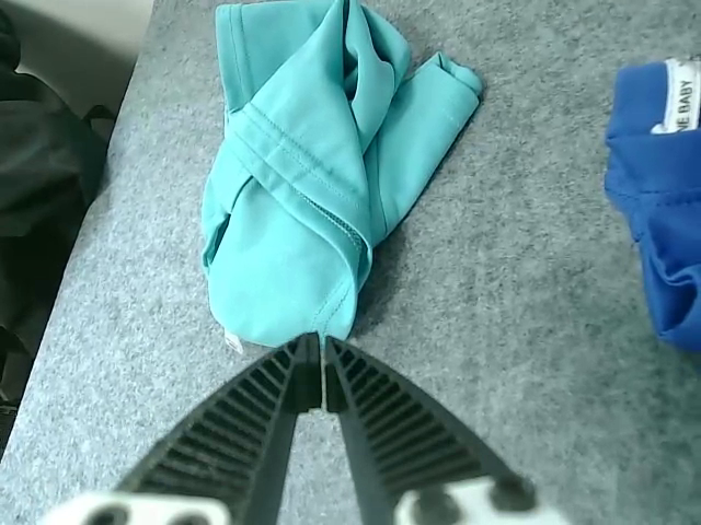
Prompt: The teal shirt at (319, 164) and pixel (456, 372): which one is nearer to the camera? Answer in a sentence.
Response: Pixel (456, 372) is in front.

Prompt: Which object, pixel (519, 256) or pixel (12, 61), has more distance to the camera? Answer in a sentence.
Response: It would be pixel (12, 61).

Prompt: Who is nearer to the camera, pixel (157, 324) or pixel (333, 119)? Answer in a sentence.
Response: Pixel (333, 119) is nearer.

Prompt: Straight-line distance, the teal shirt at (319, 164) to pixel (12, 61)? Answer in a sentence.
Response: They're about 427 mm apart.

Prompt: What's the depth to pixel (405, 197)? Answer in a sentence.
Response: Pixel (405, 197) sits about 251 mm away.

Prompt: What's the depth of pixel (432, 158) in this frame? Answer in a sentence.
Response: The camera is 249 mm from pixel (432, 158).

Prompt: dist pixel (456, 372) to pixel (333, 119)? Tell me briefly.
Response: Around 137 mm, point to point.

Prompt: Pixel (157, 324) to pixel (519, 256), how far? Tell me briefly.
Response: roughly 244 mm

